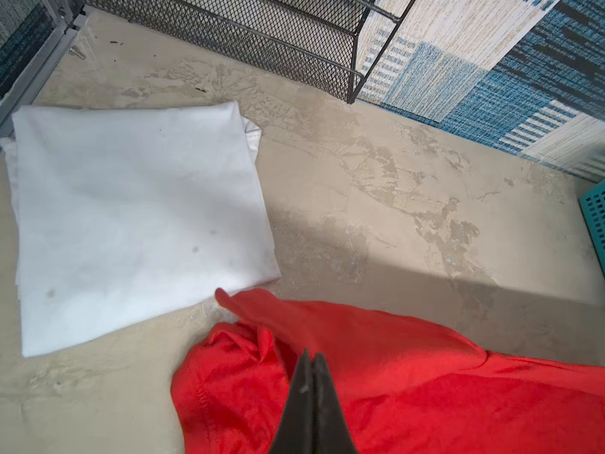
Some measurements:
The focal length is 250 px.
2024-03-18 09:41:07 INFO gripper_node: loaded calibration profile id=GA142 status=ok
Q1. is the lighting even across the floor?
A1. no, part of it is in shadow

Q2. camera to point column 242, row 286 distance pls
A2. 27.4 cm

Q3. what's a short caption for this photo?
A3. folded and crumpled cloth on a floor

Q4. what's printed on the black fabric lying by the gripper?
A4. the fabric by the gripper is red, not black, and it looks plain.

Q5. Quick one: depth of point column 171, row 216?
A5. 27.1 cm

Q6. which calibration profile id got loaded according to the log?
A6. GA142

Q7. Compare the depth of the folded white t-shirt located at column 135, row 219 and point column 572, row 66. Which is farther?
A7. point column 572, row 66

